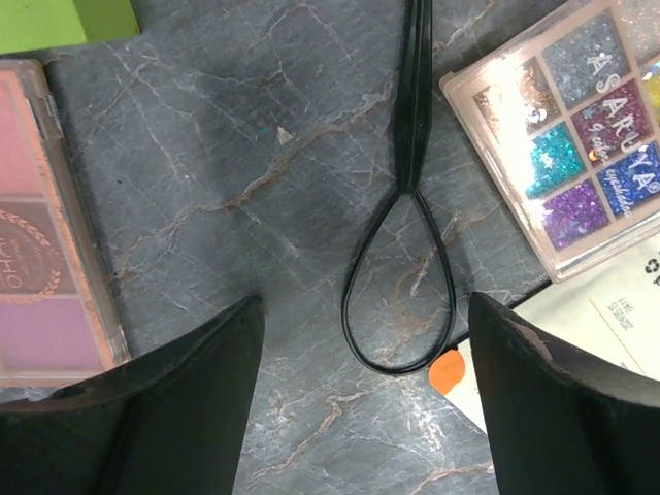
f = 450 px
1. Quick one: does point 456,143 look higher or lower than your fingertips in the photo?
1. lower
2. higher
2.
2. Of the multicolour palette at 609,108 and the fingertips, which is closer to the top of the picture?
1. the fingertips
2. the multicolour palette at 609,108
2.
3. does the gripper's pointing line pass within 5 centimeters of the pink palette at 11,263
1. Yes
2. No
2.
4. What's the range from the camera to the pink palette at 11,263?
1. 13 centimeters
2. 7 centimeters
1.
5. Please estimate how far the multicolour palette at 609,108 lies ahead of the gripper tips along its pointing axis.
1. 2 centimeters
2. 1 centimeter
1.
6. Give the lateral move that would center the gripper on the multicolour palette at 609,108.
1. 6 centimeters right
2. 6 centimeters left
1.
